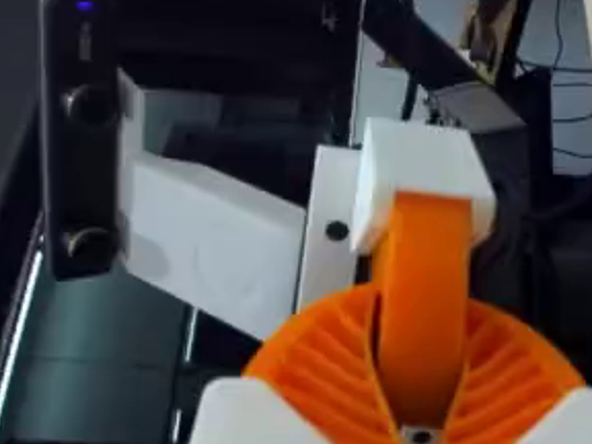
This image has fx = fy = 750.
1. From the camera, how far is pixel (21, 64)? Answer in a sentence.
That's 3.20 m.
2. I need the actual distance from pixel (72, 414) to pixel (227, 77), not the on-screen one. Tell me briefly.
Close to 1.64 m.
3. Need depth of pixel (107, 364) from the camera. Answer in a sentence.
It's roughly 3.31 m from the lens.
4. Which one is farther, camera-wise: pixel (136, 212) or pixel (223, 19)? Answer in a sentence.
Pixel (223, 19) is the farther one.
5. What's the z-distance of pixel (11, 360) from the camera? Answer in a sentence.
It's 3.17 m away.
